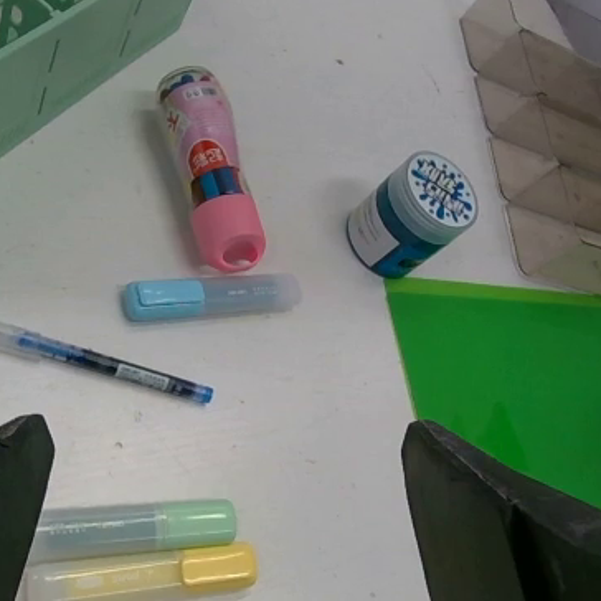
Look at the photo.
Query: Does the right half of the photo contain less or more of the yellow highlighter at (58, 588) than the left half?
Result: Less.
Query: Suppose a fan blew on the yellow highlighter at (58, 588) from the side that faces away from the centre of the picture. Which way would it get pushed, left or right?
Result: Right.
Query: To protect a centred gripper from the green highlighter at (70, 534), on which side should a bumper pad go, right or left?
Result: Left.
